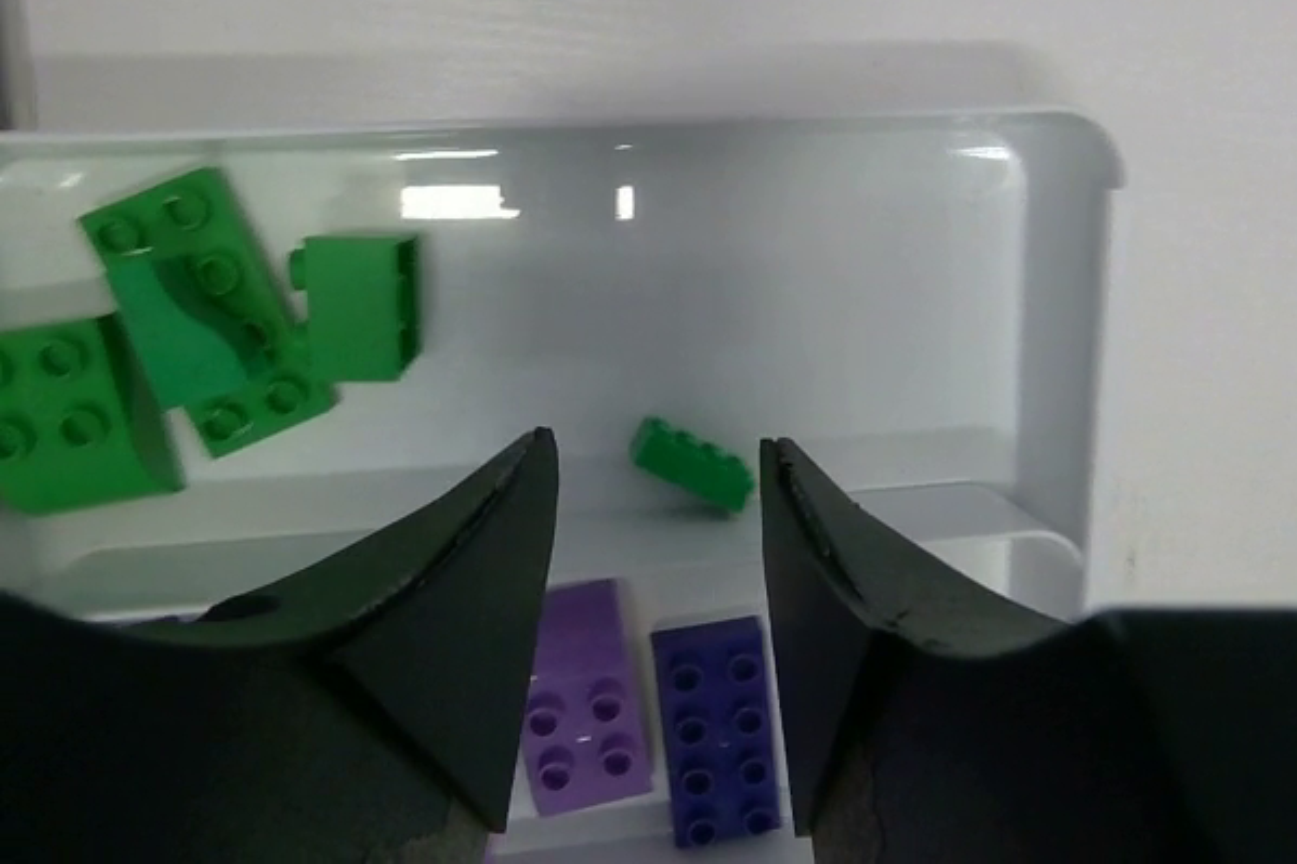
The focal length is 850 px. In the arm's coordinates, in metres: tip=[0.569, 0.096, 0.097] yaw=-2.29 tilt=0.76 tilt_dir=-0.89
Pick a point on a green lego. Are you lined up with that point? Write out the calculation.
Green lego: at (83, 440)
Going straight down, the gripper lands at: (623, 379)
Offset right in the picture ≈ -0.125 m
Offset up in the picture ≈ -0.009 m
Picture right, in the arm's axes = (cos(yaw), sin(yaw)) = (cos(-2.29), sin(-2.29)) = (-0.659, -0.752)
Picture up, in the arm's axes = (-sin(yaw), cos(yaw)) = (0.752, -0.659)
Move = offset right × picture right + offset up × picture up = -0.125 × (-0.659, -0.752) + (-0.009) × (0.752, -0.659) = (0.076, 0.100) m
Target = tip + move = (0.569, 0.096) + (0.076, 0.100) = (0.645, 0.196) m
Length of the move = √(0.076² + 0.100²) = 0.126 m
Lined up (within 0.02 m)? 0.126 ≥ 0.02, so no
